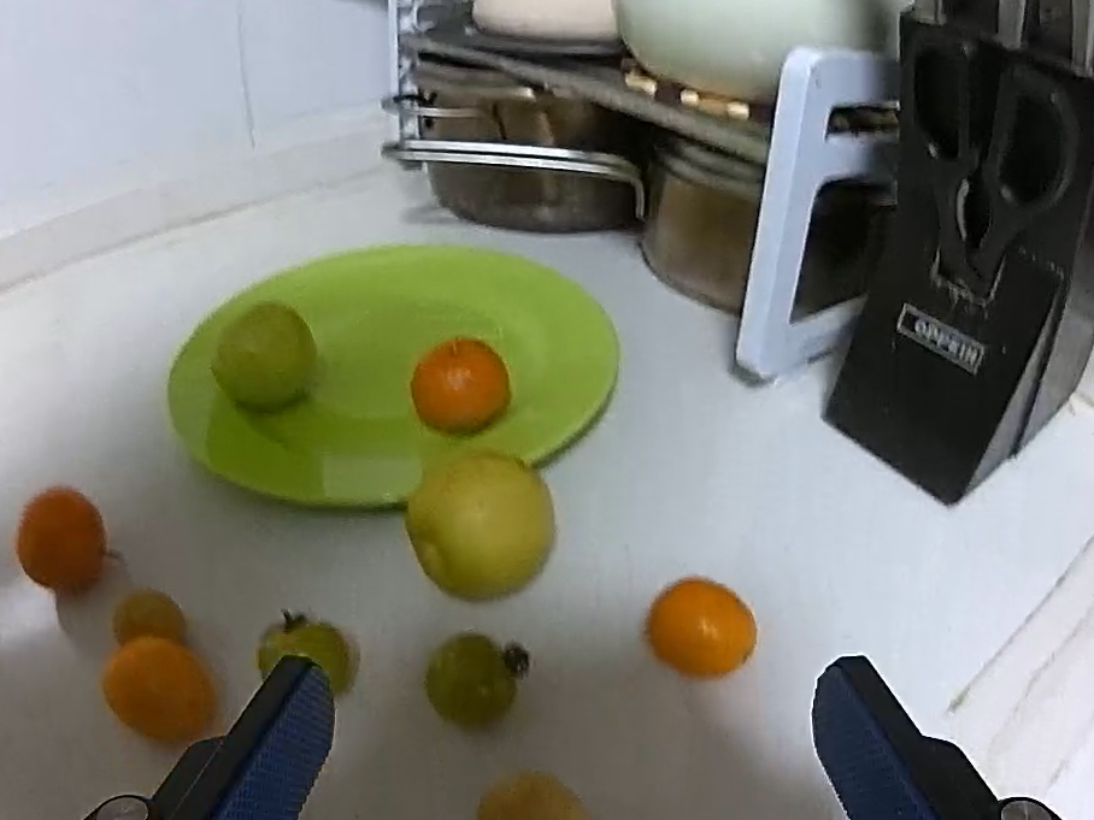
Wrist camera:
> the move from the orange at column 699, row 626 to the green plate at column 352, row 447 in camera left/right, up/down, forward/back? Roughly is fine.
Left 5 inches, up 2 inches, forward 3 inches.
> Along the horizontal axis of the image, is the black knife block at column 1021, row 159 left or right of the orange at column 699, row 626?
Right.
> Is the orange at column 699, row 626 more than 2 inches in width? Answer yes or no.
No.
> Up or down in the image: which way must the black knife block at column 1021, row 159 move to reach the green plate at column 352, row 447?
Down.
